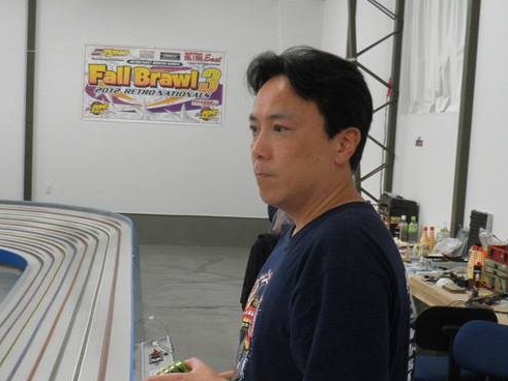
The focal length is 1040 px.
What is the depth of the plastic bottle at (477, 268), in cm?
605.0
